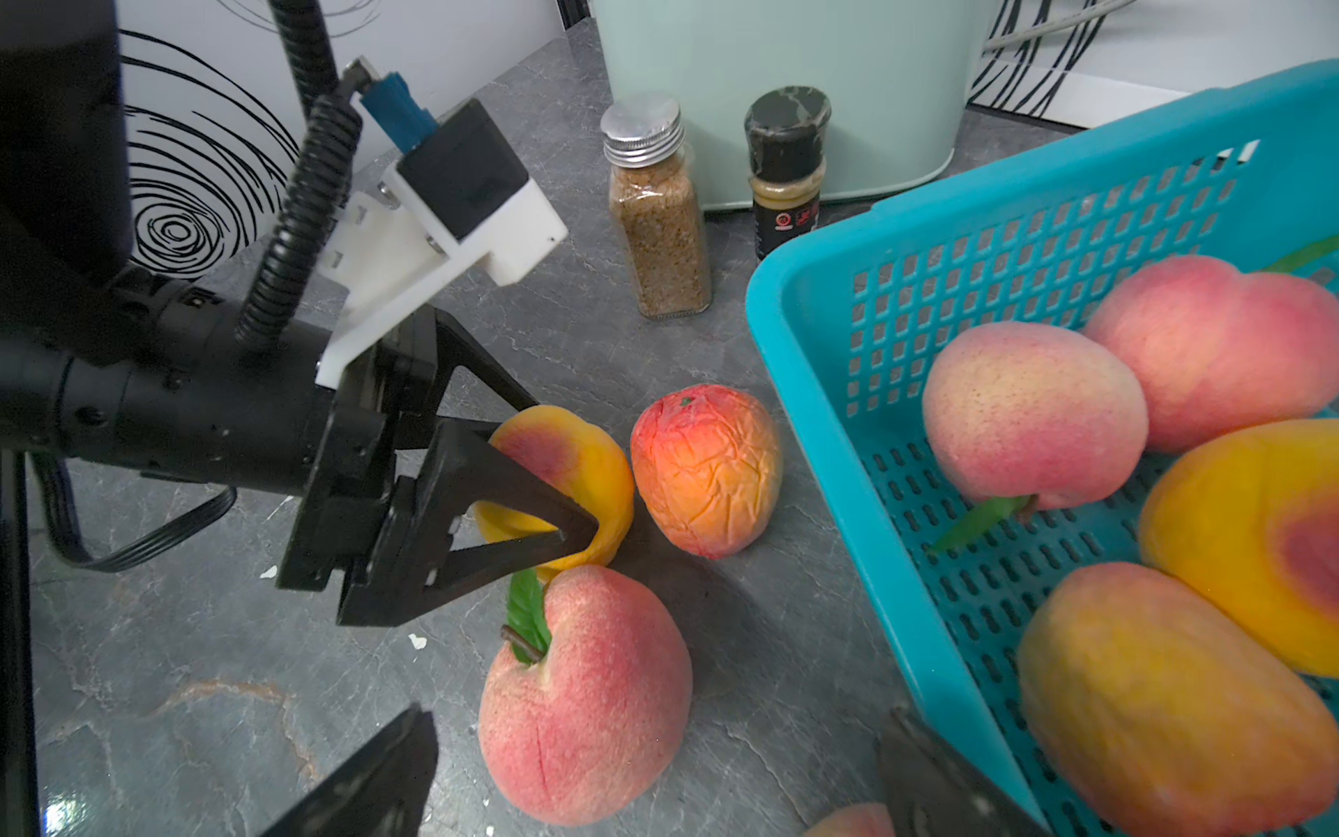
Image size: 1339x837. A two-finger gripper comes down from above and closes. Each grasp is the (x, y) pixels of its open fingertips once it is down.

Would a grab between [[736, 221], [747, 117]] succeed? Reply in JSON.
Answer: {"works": false, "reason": "misses"}

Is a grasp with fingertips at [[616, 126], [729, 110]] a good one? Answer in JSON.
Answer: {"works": false, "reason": "misses"}

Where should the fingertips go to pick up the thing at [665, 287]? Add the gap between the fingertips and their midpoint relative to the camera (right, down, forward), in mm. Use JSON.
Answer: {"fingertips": [[593, 183], [709, 168]], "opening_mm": 65, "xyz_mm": [-3, -124, 258]}

